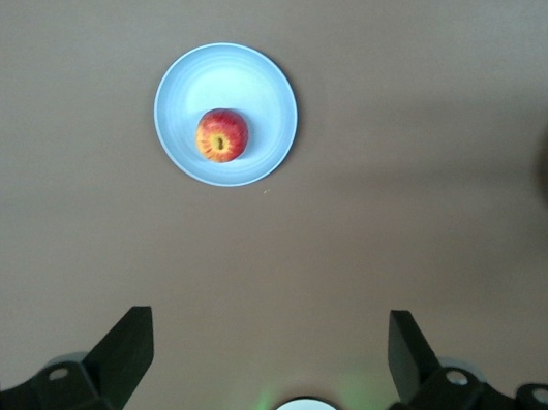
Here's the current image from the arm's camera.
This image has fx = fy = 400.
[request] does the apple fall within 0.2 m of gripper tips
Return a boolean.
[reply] false
